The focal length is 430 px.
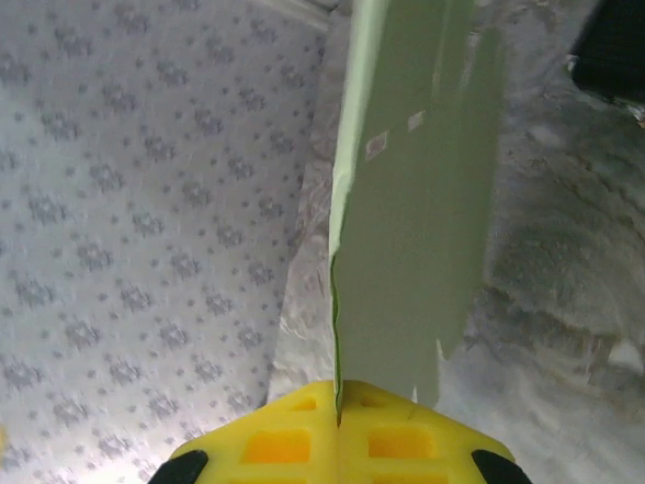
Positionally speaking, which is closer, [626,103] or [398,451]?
[398,451]

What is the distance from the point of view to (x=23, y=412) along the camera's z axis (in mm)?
605

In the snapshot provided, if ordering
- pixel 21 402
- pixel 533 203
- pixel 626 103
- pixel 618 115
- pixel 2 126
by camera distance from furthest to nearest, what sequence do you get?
pixel 21 402
pixel 2 126
pixel 533 203
pixel 618 115
pixel 626 103

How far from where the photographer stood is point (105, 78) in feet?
2.02

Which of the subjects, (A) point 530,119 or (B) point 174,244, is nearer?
(A) point 530,119

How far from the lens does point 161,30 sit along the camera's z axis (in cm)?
64.4

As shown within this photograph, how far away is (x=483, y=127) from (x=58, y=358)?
63.6 centimetres

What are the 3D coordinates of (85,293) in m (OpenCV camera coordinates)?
(-0.345, 0.075, 0.628)

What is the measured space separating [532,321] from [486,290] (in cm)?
5.1

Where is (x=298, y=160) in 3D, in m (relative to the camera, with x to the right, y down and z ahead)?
(-0.042, -0.146, 0.772)

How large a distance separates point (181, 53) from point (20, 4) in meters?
0.20

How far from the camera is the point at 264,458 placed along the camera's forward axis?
0.07 m

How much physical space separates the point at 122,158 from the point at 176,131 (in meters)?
0.09

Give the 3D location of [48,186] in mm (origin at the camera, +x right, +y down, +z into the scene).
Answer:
(-376, -77, 595)

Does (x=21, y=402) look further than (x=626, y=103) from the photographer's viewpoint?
Yes

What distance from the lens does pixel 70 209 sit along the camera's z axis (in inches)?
24.04

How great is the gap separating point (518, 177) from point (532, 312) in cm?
11.7

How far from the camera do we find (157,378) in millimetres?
688

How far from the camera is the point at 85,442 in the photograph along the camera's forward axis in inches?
25.43

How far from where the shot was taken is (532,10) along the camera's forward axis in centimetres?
37.4

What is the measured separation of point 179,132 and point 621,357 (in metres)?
0.63

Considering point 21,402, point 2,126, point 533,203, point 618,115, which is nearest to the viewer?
point 618,115

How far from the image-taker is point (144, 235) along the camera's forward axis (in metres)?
0.66
